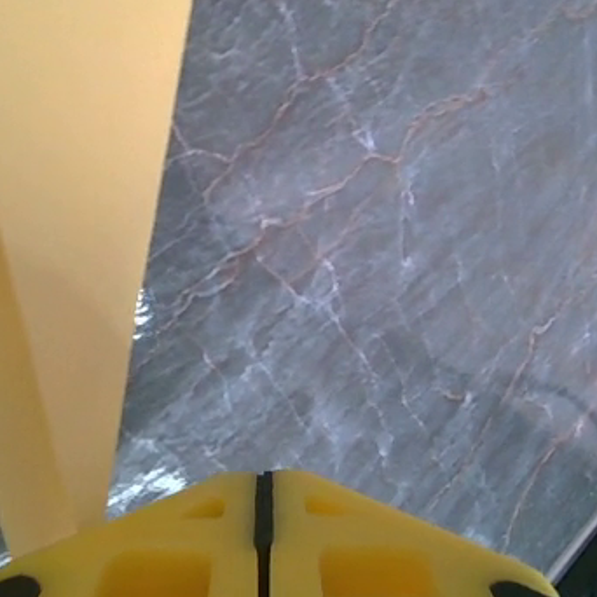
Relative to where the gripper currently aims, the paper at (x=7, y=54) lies 3 centimetres to the left and 6 centimetres up.
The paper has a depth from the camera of 7 centimetres.
